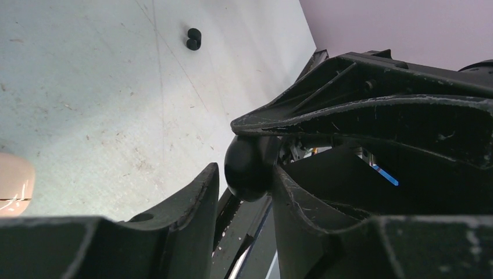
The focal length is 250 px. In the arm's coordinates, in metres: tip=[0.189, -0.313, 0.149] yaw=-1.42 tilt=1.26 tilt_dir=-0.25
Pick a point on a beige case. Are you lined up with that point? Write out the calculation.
Beige case: at (15, 167)
Spot straight below the gripper: (244, 169)
Error right in the picture ≈ -0.086 m
Error up in the picture ≈ 0.003 m
Picture right, in the arm's axes = (cos(yaw), sin(yaw)) = (cos(-1.42), sin(-1.42)) = (0.150, -0.989)
Picture up, in the arm's axes = (-sin(yaw), cos(yaw)) = (0.989, 0.150)
Move = error right × picture right + error up × picture up = -0.086 × (0.150, -0.989) + 0.003 × (0.989, 0.150) = (-0.010, 0.086) m
Target = tip + move = (0.189, -0.313) + (-0.010, 0.086) = (0.179, -0.227) m
Distance to move = √((-0.010)² + 0.086²) = 0.087 m
Lined up (within 0.02 m)? 0.087 ≥ 0.02, so no
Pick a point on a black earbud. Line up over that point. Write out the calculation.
Black earbud: at (194, 42)
Spot straight below the gripper: (244, 169)
Error right in the picture ≈ 0.061 m, ignoring height (the point only appears left of the landing spot because of the viewpoint)
Error up in the picture ≈ 0.167 m
Picture right, in the arm's axes = (cos(yaw), sin(yaw)) = (cos(-1.42), sin(-1.42)) = (0.150, -0.989)
Picture up, in the arm's axes = (-sin(yaw), cos(yaw)) = (0.989, 0.150)
Move = error right × picture right + error up × picture up = 0.061 × (0.150, -0.989) + 0.167 × (0.989, 0.150) = (0.174, -0.035) m
Target = tip + move = (0.189, -0.313) + (0.174, -0.035) = (0.363, -0.348) m
Distance to move = √(0.174² + (-0.035)²) = 0.177 m
Lined up before moving (within 0.02 m)? 0.177 ≥ 0.02, so no
